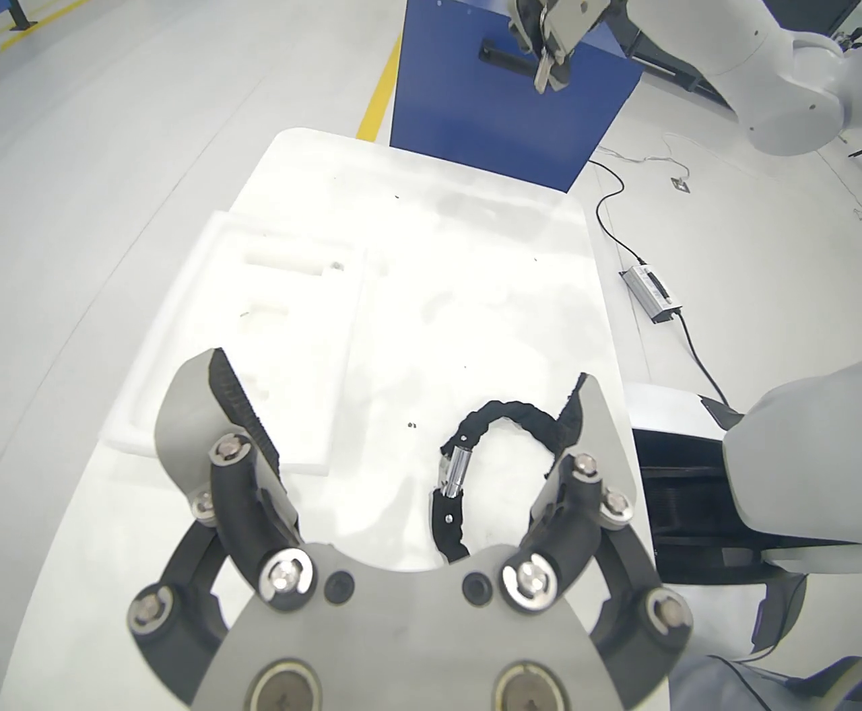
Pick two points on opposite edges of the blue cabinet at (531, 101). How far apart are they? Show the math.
True size ≈ 40.1 cm
Opposite edges: (399, 67), (611, 123)
Apparent size = √((611 - 399)² + (123 - 67)²) = 219 px
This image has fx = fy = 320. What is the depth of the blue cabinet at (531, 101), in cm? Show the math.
Distance from the camera = focal length × true size / apparent size = 320 × 40.1 / 219 = 58.6 cm
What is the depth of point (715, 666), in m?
0.398
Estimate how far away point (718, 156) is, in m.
2.432
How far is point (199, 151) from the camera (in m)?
1.372
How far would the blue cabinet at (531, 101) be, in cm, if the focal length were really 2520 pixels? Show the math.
Distance from the camera = focal length × true size / apparent size = 2520 × 40.1 / 219 = 461.4 cm
